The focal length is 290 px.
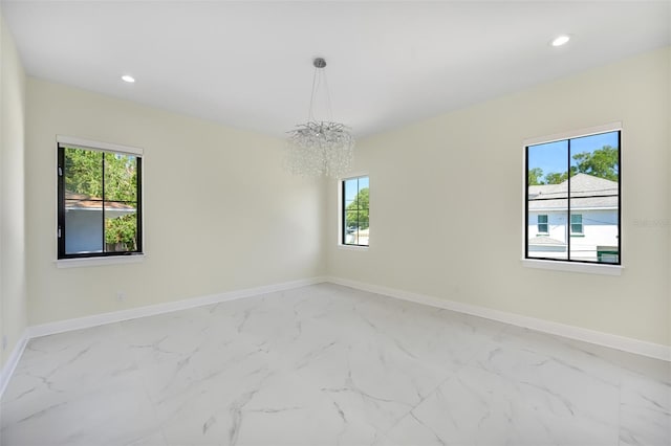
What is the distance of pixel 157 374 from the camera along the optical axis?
237 cm

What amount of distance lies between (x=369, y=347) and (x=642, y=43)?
12.1 ft

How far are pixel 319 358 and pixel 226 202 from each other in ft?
9.90

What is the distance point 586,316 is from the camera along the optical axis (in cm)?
303

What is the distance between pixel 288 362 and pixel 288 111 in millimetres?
3176

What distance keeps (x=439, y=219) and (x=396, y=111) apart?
1.67 m

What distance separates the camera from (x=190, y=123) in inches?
167

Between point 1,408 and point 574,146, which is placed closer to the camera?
point 1,408

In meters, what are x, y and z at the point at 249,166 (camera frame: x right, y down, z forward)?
(-1.46, -0.95, 4.91)

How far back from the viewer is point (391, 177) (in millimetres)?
4902

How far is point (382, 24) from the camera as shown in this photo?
2.31 meters

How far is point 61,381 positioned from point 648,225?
519 centimetres

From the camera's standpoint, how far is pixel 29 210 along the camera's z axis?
10.1 ft

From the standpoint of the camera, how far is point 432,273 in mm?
4359

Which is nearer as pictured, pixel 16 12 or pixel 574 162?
pixel 16 12

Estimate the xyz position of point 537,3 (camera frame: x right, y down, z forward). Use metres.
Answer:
(1.47, -1.60, 2.12)

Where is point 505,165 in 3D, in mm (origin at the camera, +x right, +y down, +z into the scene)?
(2125, -713, 3613)

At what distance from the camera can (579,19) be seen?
7.42ft

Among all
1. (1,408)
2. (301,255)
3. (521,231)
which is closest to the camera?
(1,408)

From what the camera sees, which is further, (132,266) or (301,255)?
(301,255)

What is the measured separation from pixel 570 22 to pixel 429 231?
276 centimetres

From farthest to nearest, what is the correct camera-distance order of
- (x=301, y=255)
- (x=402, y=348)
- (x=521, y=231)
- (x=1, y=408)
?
(x=301, y=255), (x=521, y=231), (x=402, y=348), (x=1, y=408)

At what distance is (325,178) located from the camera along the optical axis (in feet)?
19.6
